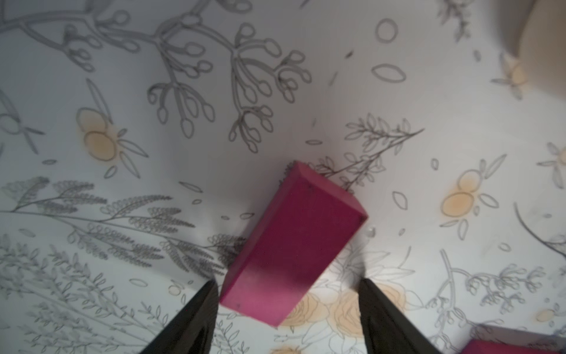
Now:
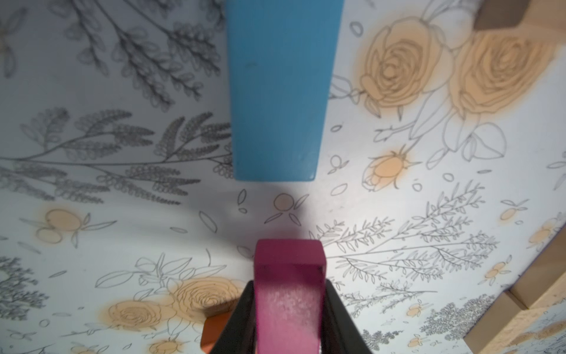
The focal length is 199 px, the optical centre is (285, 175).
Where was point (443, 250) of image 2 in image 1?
out of view
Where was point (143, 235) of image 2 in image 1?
out of view
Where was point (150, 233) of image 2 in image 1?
out of view
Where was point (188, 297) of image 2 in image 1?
out of view
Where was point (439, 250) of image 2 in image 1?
out of view
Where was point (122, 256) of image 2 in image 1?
out of view
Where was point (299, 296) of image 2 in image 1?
out of view
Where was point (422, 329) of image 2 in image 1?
out of view
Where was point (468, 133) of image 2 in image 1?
out of view
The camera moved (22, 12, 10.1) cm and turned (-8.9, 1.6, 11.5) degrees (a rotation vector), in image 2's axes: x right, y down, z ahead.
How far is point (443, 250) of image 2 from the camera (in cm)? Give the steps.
Match in image 1: out of view, so can't triangulate
Depth: about 12.2 cm
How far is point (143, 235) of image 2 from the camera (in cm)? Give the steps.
Match in image 1: out of view, so can't triangulate
Depth: about 8.8 cm
